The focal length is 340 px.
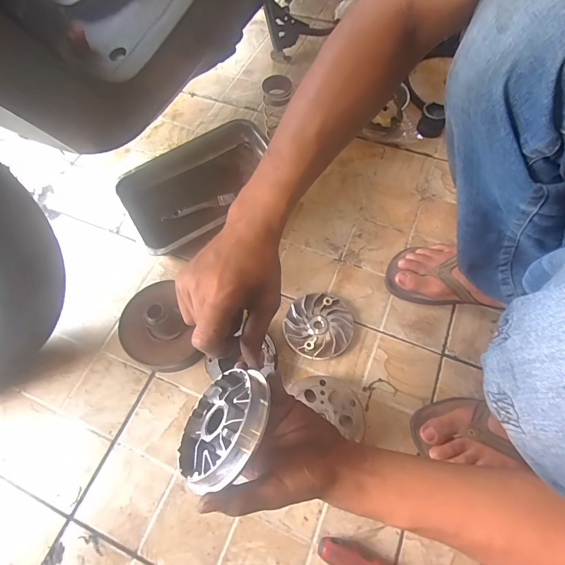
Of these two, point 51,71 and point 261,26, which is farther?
point 261,26

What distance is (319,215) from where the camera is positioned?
0.651 metres

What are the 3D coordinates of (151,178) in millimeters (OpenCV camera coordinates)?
(-258, -206, 679)

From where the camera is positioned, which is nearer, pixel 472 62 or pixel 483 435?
pixel 472 62

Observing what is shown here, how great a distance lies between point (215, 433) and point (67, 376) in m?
0.385

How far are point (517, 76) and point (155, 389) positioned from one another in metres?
0.547

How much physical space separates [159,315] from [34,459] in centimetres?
27.3

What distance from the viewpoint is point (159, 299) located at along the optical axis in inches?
21.52

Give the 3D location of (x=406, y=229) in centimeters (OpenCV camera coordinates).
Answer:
(22.9, -9.8, 63.7)

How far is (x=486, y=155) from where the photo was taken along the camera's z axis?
0.288 meters

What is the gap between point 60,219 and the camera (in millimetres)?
683

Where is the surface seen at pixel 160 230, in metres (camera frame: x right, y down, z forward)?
(-0.231, -0.098, 0.649)

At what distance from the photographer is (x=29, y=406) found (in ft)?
1.702

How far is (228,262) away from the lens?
0.270m

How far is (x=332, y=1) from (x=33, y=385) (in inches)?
47.28

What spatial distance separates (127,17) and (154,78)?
3.75 inches

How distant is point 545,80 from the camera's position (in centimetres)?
21.2

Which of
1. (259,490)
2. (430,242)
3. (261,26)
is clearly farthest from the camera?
(261,26)

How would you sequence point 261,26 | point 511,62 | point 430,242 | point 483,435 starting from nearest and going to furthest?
point 511,62
point 483,435
point 430,242
point 261,26

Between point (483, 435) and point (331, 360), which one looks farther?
point (331, 360)

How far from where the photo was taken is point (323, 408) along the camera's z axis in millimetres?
465

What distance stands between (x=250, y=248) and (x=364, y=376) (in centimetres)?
32.6

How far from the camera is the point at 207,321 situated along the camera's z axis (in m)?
0.252
